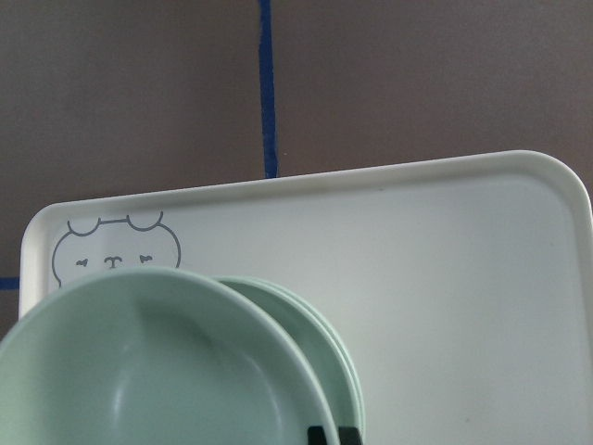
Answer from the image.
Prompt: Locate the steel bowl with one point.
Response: I can't find the steel bowl in this picture.

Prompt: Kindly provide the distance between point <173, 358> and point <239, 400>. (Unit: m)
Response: 0.035 m.

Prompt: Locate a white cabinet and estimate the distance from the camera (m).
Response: I can't answer that: there isn't a white cabinet in the photo.

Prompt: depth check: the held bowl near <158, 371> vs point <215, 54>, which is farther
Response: Point <215, 54>.

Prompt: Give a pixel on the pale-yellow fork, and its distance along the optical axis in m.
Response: I can't find the pale-yellow fork in this picture.

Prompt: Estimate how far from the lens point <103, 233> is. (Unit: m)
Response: 0.322 m.

